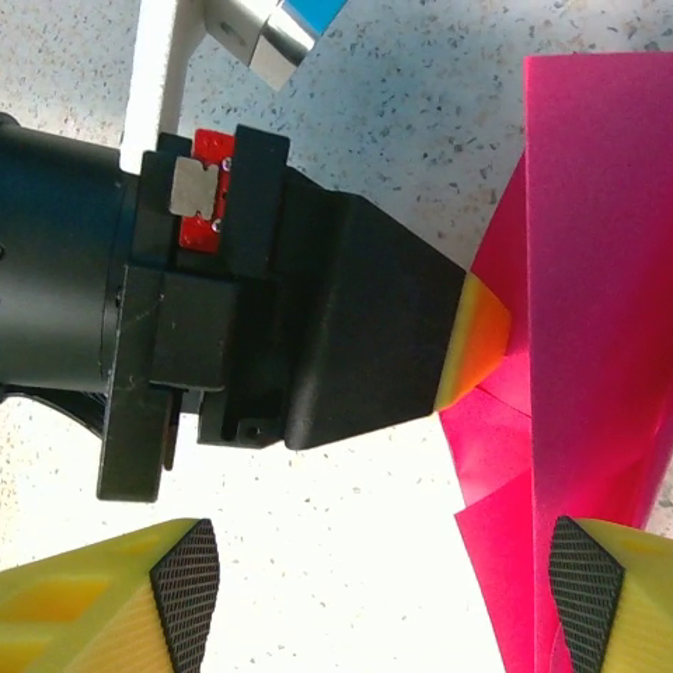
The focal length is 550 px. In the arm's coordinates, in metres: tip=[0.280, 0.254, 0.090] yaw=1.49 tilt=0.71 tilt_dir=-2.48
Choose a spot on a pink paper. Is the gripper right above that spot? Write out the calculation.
Pink paper: pixel (609, 251)
Spot straight below the gripper: (523, 467)
Offset right in the picture ≈ 0.028 m
Offset up in the picture ≈ 0.059 m
Picture right, in the arm's axes = (cos(yaw), sin(yaw)) = (cos(1.49), sin(1.49)) = (0.081, 0.997)
Picture up, in the arm's axes = (-sin(yaw), cos(yaw)) = (-0.997, 0.081)
Move = offset right * picture right + offset up * picture up = 0.028 * (0.081, 0.997) + 0.059 * (-0.997, 0.081) = (-0.057, 0.033) m
Target = tip + move = (0.280, 0.254) + (-0.057, 0.033) = (0.223, 0.287) m
Distance to move = sqrt((-0.057)^2 + 0.033^2) = 0.066 m
Lined up (within 0.02 m)? 0.066 >= 0.02, so no
